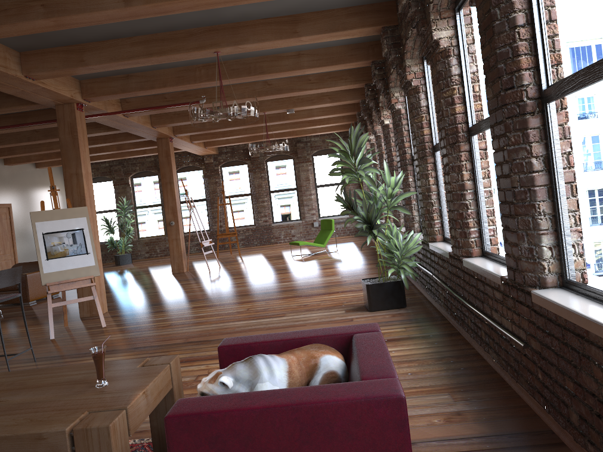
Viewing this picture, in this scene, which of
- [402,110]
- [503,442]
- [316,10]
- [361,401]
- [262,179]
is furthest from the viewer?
[262,179]

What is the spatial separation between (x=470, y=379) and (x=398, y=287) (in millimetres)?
2324

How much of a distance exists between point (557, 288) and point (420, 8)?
2655 mm

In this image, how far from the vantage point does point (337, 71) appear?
871cm

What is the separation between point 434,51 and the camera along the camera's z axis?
4.37 metres

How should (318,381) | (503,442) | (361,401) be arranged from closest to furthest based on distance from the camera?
(361,401)
(318,381)
(503,442)

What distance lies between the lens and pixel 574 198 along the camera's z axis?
2567 millimetres

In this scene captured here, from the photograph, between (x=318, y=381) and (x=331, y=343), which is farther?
(x=331, y=343)

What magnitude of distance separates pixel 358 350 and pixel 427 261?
12.5 ft

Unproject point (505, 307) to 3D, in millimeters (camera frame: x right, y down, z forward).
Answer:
(1276, 508, 3335)

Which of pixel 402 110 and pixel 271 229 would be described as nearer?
pixel 402 110

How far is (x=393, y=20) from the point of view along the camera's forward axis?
575cm

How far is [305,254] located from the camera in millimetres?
12958

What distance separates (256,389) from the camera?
90.8 inches

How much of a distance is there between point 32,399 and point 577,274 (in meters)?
2.66

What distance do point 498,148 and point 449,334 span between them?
2.11 m

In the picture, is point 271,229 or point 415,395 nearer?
point 415,395

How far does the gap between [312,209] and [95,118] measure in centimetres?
882

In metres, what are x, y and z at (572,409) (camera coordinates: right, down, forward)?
(1.26, 0.85, 2.50)

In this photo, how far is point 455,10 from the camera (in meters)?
4.15

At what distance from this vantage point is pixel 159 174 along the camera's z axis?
1681 cm

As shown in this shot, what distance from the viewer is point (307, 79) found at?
8.74 meters

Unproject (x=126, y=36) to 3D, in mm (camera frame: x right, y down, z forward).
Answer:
(-1992, -2150, 5903)
